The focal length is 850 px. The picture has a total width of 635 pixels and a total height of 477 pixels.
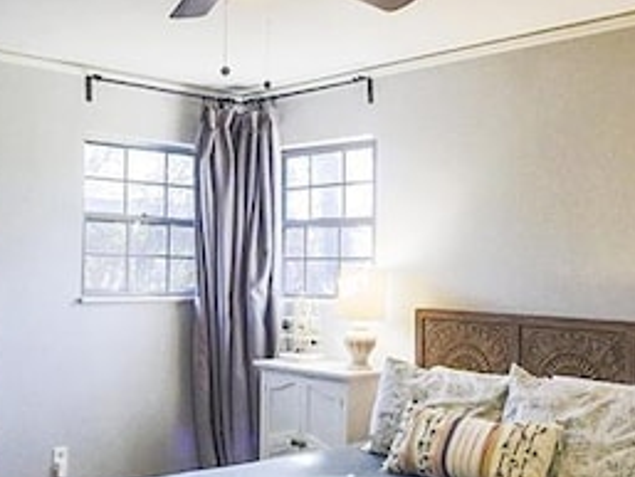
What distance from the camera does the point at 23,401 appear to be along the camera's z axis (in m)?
4.42

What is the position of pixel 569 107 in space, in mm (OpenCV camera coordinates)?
(1116, -569, 3905)

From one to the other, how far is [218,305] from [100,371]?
2.62ft

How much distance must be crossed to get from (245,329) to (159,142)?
122cm

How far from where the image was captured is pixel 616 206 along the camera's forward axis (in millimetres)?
3722

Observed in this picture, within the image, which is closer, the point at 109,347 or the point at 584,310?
the point at 584,310

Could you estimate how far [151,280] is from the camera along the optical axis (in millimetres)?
5065

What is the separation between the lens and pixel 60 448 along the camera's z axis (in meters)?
4.55

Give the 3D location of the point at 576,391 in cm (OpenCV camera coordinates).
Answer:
(99, 59, 324)

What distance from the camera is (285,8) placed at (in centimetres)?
369

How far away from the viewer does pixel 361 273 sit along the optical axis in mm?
4496

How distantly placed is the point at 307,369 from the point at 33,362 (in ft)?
4.87

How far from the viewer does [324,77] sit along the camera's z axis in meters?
4.99

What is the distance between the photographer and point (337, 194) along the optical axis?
5.06 metres

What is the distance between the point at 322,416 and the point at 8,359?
1687mm

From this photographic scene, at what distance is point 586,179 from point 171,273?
2511 mm

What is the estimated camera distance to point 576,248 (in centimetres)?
383

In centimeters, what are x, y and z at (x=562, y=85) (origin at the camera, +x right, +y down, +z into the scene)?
(109, -67, 394)

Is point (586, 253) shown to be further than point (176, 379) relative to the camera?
No

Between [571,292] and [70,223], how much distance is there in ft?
8.70

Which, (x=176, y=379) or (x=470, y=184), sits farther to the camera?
(x=176, y=379)
